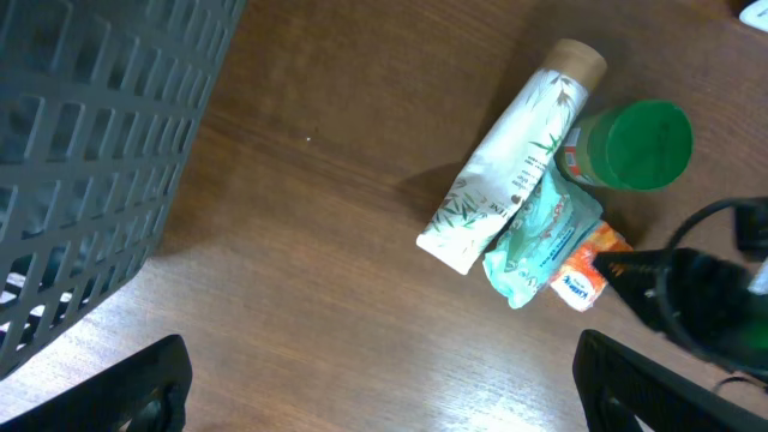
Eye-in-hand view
Question: relative position of the grey basket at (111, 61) wrt fingertips in gripper coords
A rough figure will do.
Answer: left: 0.12 metres / up: 0.06 metres / forward: 0.12 metres

Question: Lateral shift needed to align the end effector with the packet at (556, 220)? A rough figure will do.
Answer: right: 0.14 metres

Question: What's the distance to the packet at (556, 220) from the camera position? A rough figure will do.
Answer: approximately 0.32 metres

